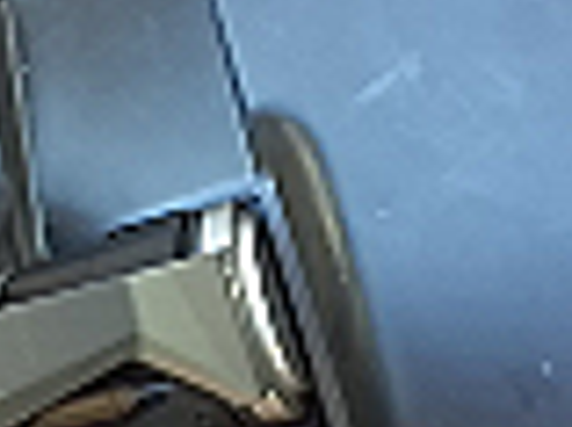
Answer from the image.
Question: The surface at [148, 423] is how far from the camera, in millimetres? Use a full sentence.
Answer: The camera depth at the surface at [148, 423] is 245 millimetres.

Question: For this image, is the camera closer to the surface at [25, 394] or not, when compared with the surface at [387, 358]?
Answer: Yes.

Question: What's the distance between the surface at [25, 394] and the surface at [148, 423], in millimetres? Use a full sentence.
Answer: The straight-line distance between the surface at [25, 394] and the surface at [148, 423] is 89 millimetres.

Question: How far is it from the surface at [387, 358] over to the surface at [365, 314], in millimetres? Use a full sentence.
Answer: The segment joining the surface at [387, 358] and the surface at [365, 314] has a length of 26 millimetres.

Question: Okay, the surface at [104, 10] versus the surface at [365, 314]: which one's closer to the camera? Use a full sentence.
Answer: Of the surface at [104, 10] and the surface at [365, 314], nearest the camera position is the surface at [365, 314].

